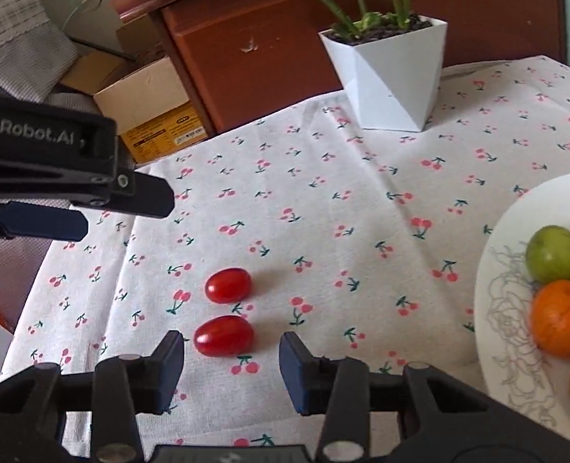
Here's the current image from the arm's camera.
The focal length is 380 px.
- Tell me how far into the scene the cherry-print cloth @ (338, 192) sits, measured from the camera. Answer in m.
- 0.262 m
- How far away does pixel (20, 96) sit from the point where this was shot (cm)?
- 37.1 cm
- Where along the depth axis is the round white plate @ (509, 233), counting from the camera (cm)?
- 17.9 cm
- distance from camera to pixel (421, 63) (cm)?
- 26.1 cm
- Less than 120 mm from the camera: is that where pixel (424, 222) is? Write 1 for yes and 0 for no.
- 0
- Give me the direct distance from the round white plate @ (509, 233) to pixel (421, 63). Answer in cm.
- 15.2 cm
